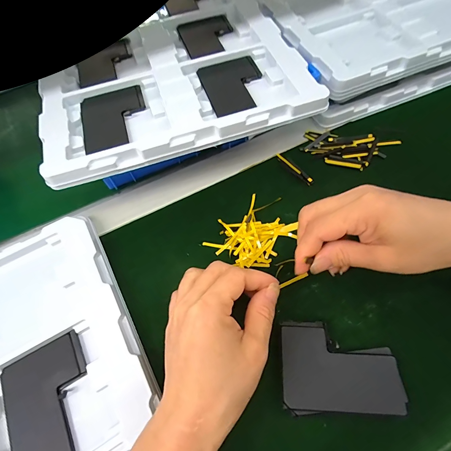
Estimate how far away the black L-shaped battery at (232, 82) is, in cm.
30.8
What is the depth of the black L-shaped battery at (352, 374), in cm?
22.7
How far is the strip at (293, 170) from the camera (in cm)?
32.9
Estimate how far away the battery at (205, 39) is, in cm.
35.8
